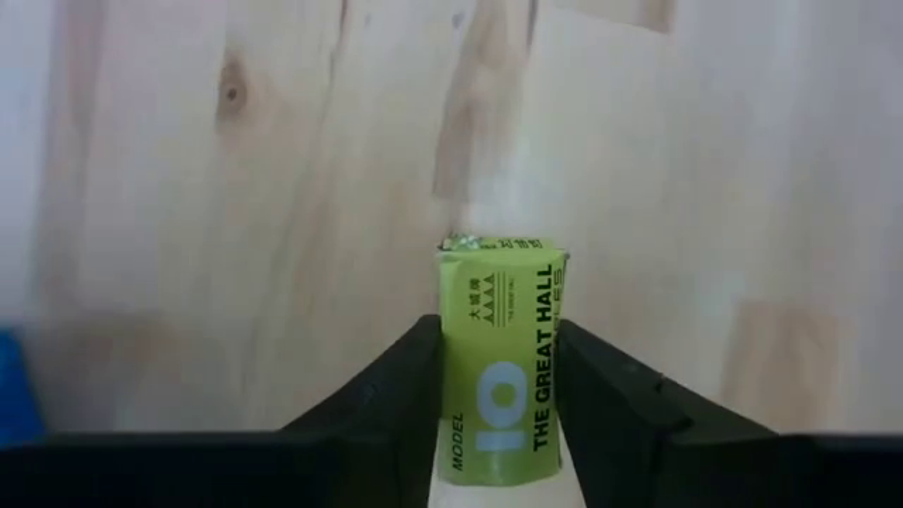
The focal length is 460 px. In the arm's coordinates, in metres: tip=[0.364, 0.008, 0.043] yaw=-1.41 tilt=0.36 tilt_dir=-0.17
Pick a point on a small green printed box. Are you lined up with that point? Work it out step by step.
Small green printed box: pixel (497, 374)
Spot straight below the gripper: (497, 339)
Error right in the image ≈ -0.003 m
Error up in the image ≈ -0.006 m
Image right, in the arm's axes = (cos(yaw), sin(yaw)) = (cos(-1.41), sin(-1.41)) = (0.160, -0.987)
Image up, in the arm's axes = (-sin(yaw), cos(yaw)) = (0.987, 0.160)
Move = error right * image right + error up * image up = -0.003 * (0.160, -0.987) + (-0.006) * (0.987, 0.160) = (-0.006, 0.002) m
New position = tip + move = (0.364, 0.008) + (-0.006, 0.002) = (0.358, 0.010) m
Length of the move = sqrt((-0.006)^2 + 0.002^2) = 0.006 m
Lined up (within 0.02 m)? 0.006 < 0.02, so yes
